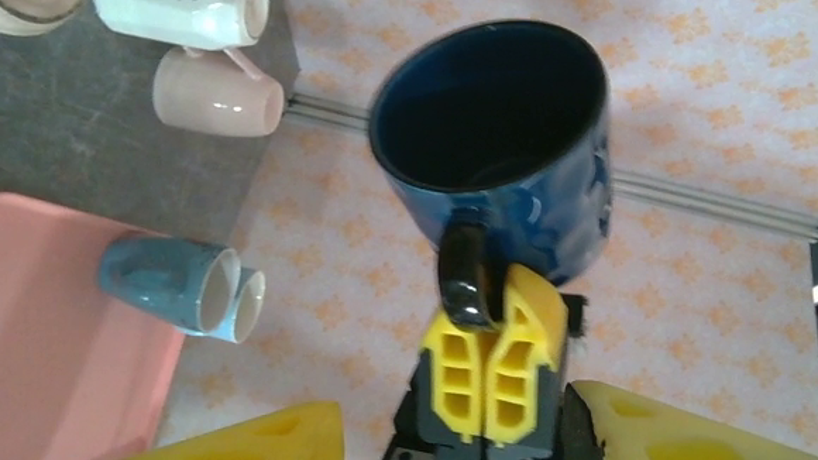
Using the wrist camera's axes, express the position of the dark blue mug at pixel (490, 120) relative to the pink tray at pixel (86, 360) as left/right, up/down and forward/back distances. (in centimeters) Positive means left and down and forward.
[-35.6, -18.2, -26.9]
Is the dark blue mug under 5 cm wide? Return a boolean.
False
